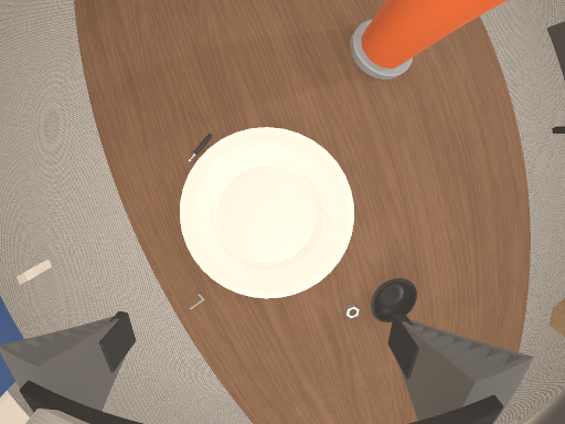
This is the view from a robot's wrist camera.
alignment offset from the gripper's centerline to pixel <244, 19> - 4 centimetres to the left, then 27 centimetres up
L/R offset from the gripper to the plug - 9 centimetres to the left
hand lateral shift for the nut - 12 centimetres to the right
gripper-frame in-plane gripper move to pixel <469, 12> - 15 centimetres to the right, then 19 centimetres up
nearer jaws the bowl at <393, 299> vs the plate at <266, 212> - The plate
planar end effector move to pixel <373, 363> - 18 centimetres to the right, then 29 centimetres down
